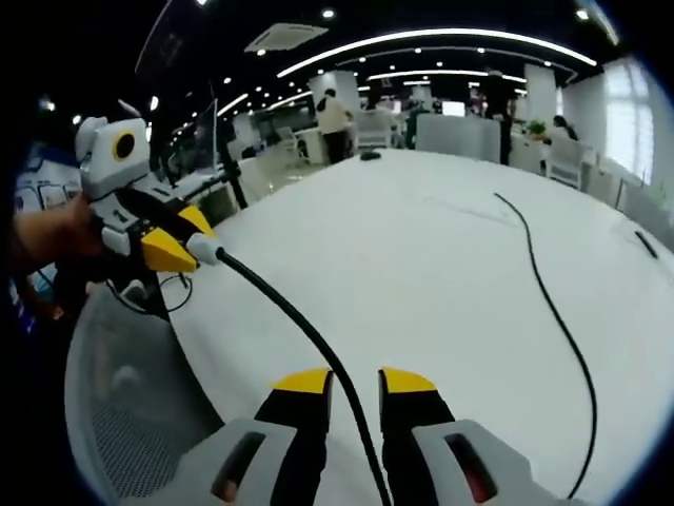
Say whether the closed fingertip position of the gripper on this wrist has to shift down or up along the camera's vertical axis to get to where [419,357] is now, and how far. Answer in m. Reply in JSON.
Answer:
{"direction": "down", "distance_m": 0.044}

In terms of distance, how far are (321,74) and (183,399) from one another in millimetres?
6441

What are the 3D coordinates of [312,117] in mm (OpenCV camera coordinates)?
(-932, -3896, 5066)

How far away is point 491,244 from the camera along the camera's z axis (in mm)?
355

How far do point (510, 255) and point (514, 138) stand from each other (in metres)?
2.810

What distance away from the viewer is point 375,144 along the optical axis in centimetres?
279.7

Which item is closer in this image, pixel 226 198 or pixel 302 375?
pixel 302 375

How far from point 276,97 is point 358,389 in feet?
21.366

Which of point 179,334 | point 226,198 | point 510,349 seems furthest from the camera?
point 226,198

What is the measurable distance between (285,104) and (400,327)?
6.405m

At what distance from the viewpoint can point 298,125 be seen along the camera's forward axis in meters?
5.039

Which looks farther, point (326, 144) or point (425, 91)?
point (425, 91)

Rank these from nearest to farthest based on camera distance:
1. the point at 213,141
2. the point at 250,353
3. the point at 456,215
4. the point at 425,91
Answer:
the point at 250,353 → the point at 456,215 → the point at 213,141 → the point at 425,91

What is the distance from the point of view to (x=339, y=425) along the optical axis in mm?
172

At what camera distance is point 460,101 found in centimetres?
241.7

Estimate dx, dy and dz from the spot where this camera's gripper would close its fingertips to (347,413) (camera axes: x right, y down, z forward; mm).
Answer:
(-4, 87, 56)

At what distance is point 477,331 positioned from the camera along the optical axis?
0.228m

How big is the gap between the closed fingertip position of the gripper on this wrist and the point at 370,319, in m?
0.150

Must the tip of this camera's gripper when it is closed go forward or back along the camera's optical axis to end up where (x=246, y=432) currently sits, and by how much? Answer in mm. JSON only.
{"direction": "back", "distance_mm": 80}

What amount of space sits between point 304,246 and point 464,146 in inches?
39.63

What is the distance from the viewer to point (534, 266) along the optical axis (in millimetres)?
285

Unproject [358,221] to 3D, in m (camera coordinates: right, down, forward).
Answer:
(0.026, -0.087, 0.480)

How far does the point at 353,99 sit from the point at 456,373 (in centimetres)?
633.9

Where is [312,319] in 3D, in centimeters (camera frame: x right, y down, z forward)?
(-4.5, 7.7, 28.5)

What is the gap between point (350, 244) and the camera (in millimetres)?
414

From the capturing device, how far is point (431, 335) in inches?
9.40

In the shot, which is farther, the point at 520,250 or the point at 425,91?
the point at 425,91
